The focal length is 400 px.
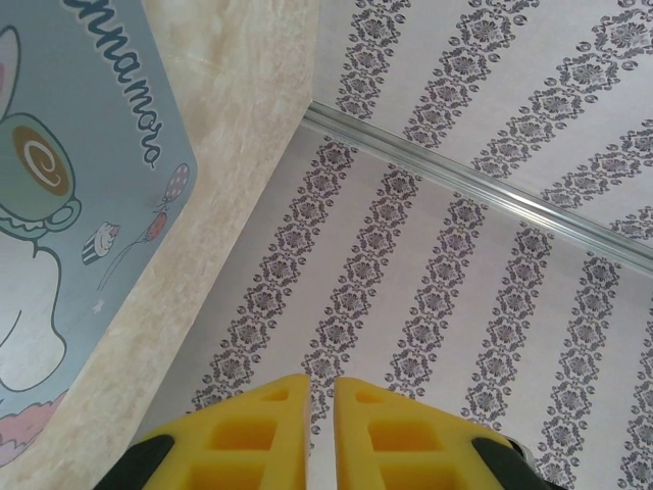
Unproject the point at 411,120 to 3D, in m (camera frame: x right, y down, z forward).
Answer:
(0.159, -0.220, 0.691)

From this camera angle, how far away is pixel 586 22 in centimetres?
43.2

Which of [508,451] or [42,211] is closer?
[508,451]

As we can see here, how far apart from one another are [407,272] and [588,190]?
32.6cm

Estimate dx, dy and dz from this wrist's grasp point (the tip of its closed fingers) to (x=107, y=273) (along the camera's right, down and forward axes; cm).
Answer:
(-7.6, -2.6, 4.7)

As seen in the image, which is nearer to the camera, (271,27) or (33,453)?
(33,453)

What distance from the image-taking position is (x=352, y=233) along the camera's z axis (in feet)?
2.366

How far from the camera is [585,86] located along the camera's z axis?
49.8 centimetres

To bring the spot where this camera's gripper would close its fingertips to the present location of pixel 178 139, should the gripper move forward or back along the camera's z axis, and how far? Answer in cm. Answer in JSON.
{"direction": "forward", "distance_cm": 5.3}

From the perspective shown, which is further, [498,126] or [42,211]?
[498,126]

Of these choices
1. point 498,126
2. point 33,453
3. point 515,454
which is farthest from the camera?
point 498,126

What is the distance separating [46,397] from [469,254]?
695mm

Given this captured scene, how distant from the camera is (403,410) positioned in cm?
7.3

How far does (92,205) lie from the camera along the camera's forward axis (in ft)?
0.381

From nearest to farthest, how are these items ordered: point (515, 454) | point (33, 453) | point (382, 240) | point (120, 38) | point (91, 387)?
point (515, 454)
point (120, 38)
point (33, 453)
point (91, 387)
point (382, 240)

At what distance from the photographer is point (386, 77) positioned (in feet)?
2.050

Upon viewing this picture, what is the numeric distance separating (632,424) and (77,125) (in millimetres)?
876

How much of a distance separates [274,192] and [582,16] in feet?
1.622

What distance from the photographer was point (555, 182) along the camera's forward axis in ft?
2.213

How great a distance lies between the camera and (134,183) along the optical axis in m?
0.132

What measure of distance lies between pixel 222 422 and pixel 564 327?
782 mm

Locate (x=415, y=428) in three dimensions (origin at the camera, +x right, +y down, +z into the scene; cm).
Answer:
(1.7, 3.2, 7.1)

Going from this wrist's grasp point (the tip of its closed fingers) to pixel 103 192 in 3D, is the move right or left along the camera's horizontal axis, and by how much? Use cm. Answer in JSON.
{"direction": "left", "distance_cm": 6.5}

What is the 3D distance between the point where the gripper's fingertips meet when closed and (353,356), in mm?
589

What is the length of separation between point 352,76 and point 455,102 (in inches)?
6.70

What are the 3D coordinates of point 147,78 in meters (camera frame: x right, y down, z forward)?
(-0.049, -0.049, 0.114)

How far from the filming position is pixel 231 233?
1.862 ft
